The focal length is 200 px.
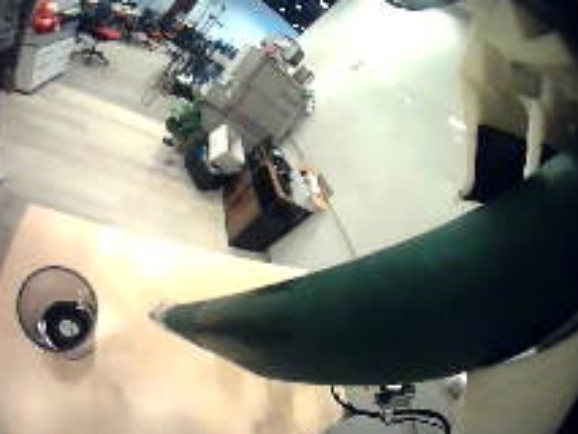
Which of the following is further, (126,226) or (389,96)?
(389,96)

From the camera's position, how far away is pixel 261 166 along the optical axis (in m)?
1.883

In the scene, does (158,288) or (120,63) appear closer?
(158,288)

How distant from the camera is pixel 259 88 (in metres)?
1.782

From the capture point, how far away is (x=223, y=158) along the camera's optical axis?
1.761 metres

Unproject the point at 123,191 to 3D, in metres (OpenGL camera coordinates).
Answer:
(-1.245, 0.213, -1.227)

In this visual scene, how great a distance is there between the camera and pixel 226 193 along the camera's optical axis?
82.08 inches

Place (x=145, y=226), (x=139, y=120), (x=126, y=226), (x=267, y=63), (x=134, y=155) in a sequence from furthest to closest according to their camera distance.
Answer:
(x=139, y=120) > (x=267, y=63) > (x=134, y=155) > (x=145, y=226) > (x=126, y=226)

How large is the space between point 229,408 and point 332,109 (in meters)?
2.345

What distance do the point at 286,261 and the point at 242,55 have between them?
7.435ft

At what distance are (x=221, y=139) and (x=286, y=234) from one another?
1087 mm

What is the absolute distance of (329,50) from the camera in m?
2.287

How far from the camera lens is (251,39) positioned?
413.8 centimetres

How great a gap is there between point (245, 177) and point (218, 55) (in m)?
2.823

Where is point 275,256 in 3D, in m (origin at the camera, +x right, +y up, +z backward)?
(-0.123, -0.374, -1.904)

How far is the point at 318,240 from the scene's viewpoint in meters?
1.656

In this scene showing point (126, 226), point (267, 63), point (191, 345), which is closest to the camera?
point (191, 345)

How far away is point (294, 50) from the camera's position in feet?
5.294

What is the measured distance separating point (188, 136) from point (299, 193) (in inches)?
47.40

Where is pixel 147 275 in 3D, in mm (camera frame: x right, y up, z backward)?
(-390, -164, -468)

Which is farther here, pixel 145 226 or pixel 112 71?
pixel 112 71

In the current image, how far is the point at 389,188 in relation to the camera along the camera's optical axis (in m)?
1.394

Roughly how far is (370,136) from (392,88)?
1.816ft
